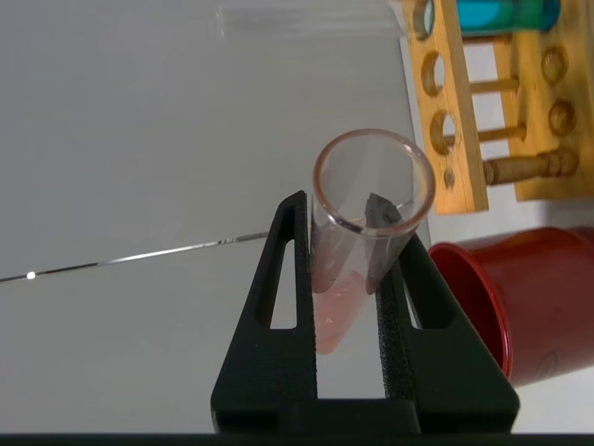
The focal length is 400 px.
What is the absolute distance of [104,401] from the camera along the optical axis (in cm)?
37.3

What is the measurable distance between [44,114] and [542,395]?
0.468 m

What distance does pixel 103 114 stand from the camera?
0.363 metres

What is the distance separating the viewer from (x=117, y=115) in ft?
1.199

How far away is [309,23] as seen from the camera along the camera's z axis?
18.3 centimetres

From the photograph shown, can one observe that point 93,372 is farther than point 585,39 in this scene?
Yes

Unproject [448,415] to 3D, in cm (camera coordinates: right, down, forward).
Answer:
(2.5, 3.2, 6.6)

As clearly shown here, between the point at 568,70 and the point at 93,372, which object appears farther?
the point at 93,372

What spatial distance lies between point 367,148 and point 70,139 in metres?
0.353

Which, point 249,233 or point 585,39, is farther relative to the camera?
point 249,233

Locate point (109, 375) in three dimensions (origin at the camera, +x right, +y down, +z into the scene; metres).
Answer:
(-0.174, 0.141, 0.373)

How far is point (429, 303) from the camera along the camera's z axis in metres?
0.091

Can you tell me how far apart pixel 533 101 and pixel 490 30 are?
0.054 m

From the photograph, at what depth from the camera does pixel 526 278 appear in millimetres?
186

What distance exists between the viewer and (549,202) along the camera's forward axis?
252 mm

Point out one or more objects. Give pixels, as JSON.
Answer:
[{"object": "tube", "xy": [345, 290]}]

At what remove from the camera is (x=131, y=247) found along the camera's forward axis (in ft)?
1.224

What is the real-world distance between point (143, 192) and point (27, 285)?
0.129 meters
